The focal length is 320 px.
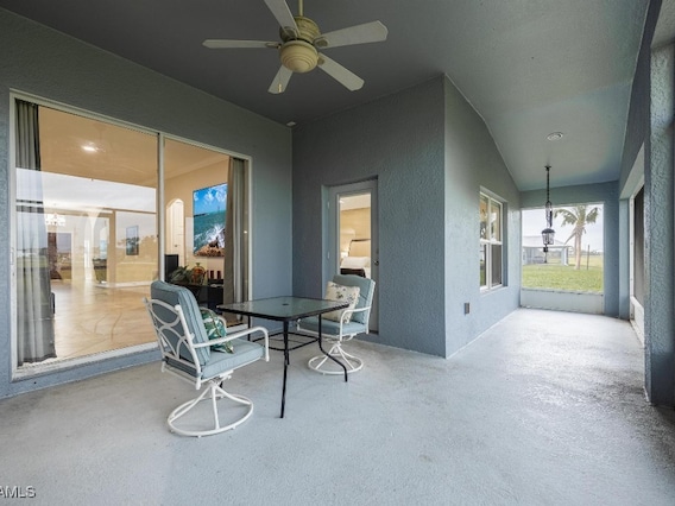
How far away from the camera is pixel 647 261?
95.7 inches

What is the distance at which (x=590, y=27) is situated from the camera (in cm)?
268

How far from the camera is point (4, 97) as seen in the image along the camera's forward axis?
8.17 ft

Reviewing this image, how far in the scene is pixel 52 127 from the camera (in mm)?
2913

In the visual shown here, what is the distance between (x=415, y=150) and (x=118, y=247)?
3557 mm

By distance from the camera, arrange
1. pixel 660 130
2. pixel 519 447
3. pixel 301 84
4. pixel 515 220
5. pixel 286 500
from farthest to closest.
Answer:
pixel 515 220
pixel 301 84
pixel 660 130
pixel 519 447
pixel 286 500

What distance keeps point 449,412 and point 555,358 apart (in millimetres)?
1980

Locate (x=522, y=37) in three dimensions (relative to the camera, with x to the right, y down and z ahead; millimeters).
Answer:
(1583, -1851, 2800)

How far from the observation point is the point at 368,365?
324 centimetres

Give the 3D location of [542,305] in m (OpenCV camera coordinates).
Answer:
(4.18, 1.08, 6.67)

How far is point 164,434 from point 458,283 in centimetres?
310

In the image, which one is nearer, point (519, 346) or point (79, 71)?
point (79, 71)

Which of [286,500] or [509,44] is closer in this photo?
[286,500]

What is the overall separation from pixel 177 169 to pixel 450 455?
4.28 metres

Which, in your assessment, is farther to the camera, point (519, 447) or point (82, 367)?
point (82, 367)

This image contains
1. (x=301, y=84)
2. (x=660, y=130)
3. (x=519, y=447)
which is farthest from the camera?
(x=301, y=84)

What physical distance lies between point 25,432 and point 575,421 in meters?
3.54

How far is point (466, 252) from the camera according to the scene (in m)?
3.97

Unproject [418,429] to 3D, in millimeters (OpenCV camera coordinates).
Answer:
(516, 1121, 2063)

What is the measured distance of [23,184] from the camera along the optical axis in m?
2.67

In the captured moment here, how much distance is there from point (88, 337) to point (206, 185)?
7.99ft

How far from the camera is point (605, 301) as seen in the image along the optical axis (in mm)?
6113

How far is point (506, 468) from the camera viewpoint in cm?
169
